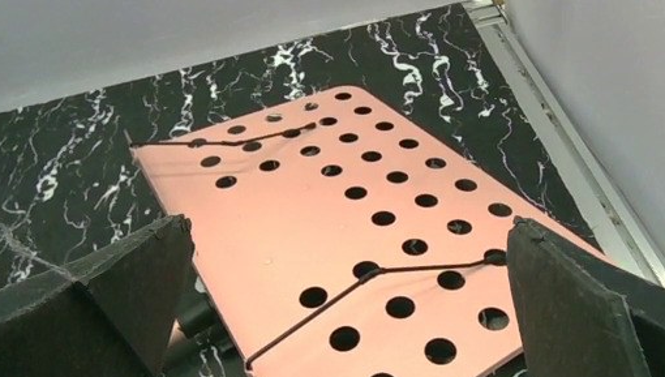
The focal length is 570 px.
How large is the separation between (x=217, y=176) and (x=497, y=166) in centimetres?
26.6

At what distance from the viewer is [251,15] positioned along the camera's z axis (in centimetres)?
76.2

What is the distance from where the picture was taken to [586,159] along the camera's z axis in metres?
0.533

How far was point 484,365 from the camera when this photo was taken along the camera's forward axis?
1.102 feet

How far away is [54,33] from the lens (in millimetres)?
755

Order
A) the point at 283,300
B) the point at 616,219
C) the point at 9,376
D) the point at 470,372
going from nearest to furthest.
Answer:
the point at 9,376 < the point at 470,372 < the point at 283,300 < the point at 616,219

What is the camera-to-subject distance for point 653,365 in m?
0.071

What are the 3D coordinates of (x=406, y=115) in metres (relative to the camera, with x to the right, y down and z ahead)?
(0.082, -0.081, 0.618)

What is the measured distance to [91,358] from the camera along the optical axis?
0.332 ft

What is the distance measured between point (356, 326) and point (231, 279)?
0.100m

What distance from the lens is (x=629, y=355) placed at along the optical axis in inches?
3.07

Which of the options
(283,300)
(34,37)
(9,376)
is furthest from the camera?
(34,37)

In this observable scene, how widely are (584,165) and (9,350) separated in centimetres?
53.2

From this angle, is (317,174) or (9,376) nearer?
(9,376)

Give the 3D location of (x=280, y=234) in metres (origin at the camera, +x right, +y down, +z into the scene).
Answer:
(-0.040, 0.035, 0.451)

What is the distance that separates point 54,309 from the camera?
9.0 cm

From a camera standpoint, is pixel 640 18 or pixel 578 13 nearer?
pixel 640 18

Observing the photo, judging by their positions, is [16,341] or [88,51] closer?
[16,341]

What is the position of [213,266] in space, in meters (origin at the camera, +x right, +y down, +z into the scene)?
(-0.086, 0.057, 0.422)

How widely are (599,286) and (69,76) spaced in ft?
2.727

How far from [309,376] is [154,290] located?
9.07 inches

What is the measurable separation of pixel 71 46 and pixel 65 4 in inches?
2.34

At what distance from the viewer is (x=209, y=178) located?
0.527m
